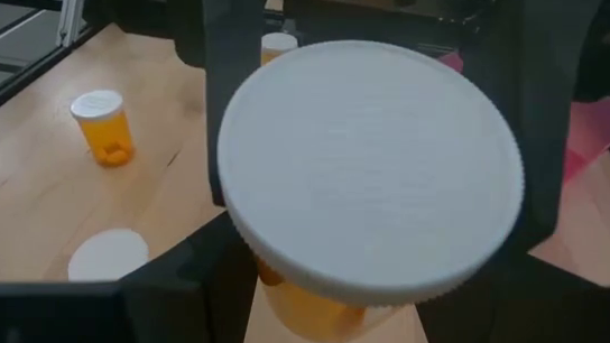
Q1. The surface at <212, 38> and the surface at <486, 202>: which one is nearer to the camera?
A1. The surface at <486, 202>.

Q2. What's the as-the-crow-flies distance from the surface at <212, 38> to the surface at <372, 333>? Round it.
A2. 24 centimetres.

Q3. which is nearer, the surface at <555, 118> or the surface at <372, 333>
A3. The surface at <555, 118>.

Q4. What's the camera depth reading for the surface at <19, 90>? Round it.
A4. 43 centimetres.

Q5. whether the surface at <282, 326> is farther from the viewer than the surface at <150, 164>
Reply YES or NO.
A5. NO.

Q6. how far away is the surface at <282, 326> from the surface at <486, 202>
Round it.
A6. 24 centimetres.

